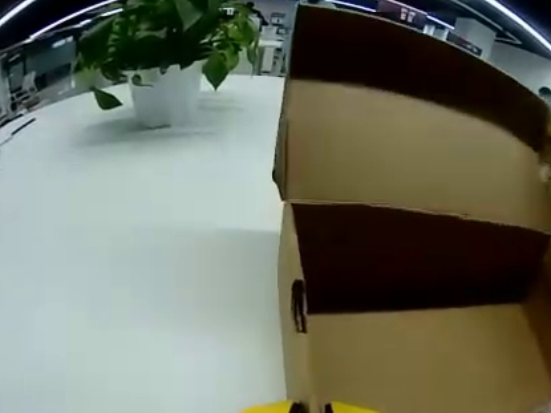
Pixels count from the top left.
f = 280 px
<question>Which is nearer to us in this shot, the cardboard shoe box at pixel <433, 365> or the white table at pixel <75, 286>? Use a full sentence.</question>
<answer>The cardboard shoe box at pixel <433, 365> and the white table at pixel <75, 286> differ in depth, and the closer of them is the cardboard shoe box.</answer>
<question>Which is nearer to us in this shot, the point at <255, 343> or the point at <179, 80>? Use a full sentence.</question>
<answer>The point at <255, 343> and the point at <179, 80> differ in depth, and the closer of them is the point at <255, 343>.</answer>
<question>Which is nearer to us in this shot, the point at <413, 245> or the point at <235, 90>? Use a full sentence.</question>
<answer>The point at <413, 245> and the point at <235, 90> differ in depth, and the closer of them is the point at <413, 245>.</answer>
